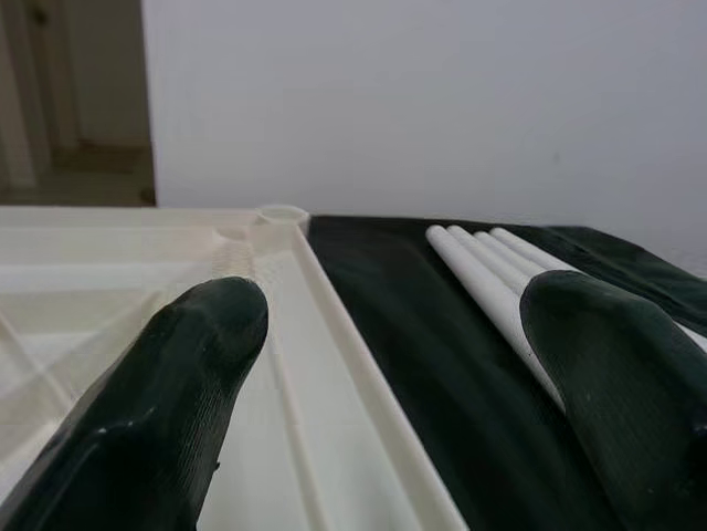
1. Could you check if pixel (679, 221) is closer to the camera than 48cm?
nope
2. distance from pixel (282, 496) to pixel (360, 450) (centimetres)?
4.4cm
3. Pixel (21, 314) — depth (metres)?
0.296m
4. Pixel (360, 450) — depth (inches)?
8.9in
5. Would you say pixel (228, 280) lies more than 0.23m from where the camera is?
nope
